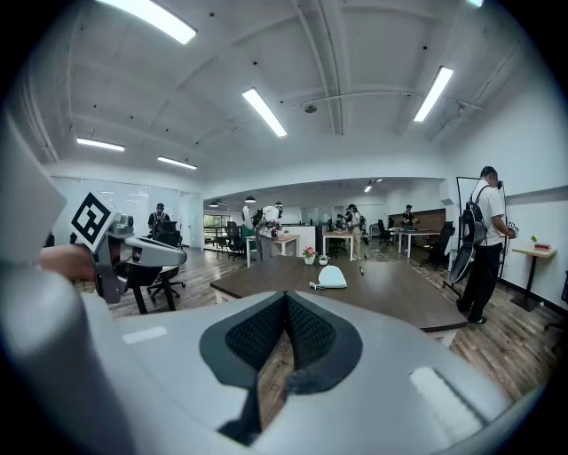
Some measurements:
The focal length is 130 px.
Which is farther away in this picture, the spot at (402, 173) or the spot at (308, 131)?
the spot at (308, 131)
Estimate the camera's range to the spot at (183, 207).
15.5 ft
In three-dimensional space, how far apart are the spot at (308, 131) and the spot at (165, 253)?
13.0 ft
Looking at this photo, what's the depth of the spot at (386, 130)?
8.1 ft
